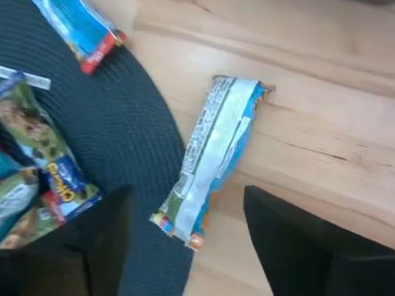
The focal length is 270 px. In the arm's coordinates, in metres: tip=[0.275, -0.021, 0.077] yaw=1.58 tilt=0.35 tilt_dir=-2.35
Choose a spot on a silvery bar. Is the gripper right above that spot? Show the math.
Silvery bar: pixel (216, 156)
Where the gripper would land: (205, 168)
Offset right in the image ≈ 0.007 m
Offset up in the image ≈ 0.008 m
Image right, in the arm's axes = (cos(yaw), sin(yaw)) = (cos(1.58), sin(1.58)) = (-0.009, 1.000)
Image up, in the arm's axes = (-sin(yaw), cos(yaw)) = (-1.000, -0.009)
Move = offset right × image right + offset up × image up = 0.007 × (-0.009, 1.000) + 0.008 × (-1.000, -0.009) = (-0.008, 0.007) m
New position = tip + move = (0.275, -0.021) + (-0.008, 0.007) = (0.267, -0.014) m
Length of the move = √((-0.008)² + 0.007²) = 0.011 m
Lined up (within 0.02 m)? 0.011 < 0.02, so yes
